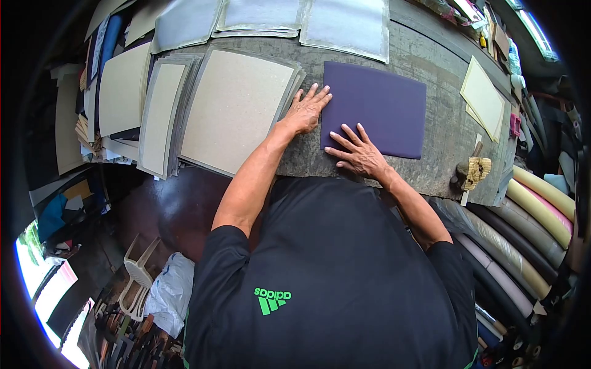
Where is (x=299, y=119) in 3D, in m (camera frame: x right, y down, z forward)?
(-0.005, -0.159, 0.383)

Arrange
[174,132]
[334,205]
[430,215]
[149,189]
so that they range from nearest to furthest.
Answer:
1. [334,205]
2. [430,215]
3. [174,132]
4. [149,189]

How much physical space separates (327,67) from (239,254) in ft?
1.599

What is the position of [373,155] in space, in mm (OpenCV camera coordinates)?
(187, -101, 465)

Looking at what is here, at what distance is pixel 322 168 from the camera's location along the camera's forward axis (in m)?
0.531

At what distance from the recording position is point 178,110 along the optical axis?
1.269 ft

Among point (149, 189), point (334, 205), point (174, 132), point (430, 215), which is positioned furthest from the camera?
point (149, 189)

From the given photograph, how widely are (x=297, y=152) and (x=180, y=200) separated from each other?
4.546 feet

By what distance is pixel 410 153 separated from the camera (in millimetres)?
511

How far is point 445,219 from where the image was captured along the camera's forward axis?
4.059 ft

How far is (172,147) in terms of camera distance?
0.426m

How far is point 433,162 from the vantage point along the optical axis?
522 mm

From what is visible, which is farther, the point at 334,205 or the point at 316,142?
the point at 316,142

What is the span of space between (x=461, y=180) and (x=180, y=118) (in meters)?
0.952

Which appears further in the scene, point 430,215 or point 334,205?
point 430,215

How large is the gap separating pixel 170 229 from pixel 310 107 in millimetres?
1766

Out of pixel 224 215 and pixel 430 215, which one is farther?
pixel 430 215

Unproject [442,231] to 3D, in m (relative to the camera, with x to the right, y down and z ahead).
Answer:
(0.288, 0.077, 0.303)

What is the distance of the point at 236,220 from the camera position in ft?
1.018

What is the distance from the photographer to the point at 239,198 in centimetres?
31.6

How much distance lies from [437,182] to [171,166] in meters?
0.871

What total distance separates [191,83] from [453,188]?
931mm

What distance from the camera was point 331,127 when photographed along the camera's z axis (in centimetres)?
48.1
